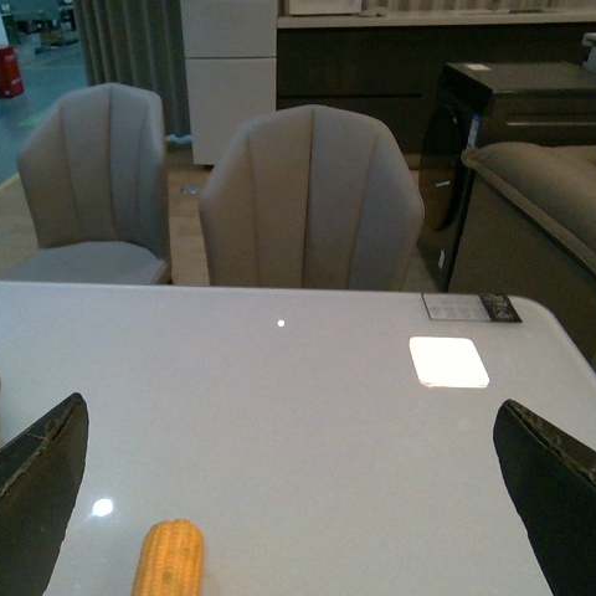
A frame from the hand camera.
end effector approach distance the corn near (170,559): 152 mm.
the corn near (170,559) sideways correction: Left 69 mm.
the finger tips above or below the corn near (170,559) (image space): Above.
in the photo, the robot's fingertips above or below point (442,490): Above.
